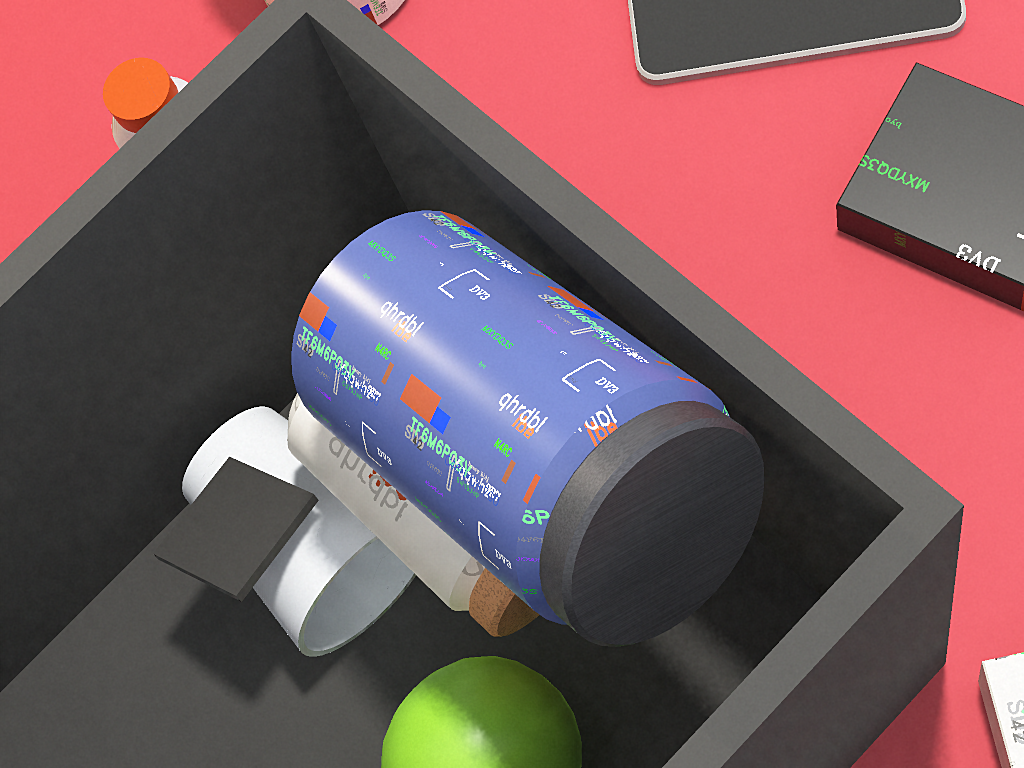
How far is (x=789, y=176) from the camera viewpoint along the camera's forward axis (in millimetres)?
905

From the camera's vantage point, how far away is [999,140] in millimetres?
864

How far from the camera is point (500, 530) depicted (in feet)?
2.011

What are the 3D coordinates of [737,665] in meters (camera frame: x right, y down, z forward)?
(0.092, 0.115, 0.830)

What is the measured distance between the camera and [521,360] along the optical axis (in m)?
0.625

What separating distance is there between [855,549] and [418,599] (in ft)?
0.723

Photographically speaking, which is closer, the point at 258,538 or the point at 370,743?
the point at 258,538

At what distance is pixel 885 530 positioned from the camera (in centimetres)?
61.7

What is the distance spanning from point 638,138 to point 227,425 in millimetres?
234

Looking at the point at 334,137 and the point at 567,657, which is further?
the point at 567,657

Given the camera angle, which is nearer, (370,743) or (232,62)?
(232,62)

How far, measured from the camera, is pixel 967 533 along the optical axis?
835mm

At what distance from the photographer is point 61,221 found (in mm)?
705

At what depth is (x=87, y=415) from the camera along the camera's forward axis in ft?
2.577

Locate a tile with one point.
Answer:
(235,528)

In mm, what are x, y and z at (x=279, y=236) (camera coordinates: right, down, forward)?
(-92, -58, 804)

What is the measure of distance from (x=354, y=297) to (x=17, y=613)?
0.871ft

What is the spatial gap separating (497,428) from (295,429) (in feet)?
0.570
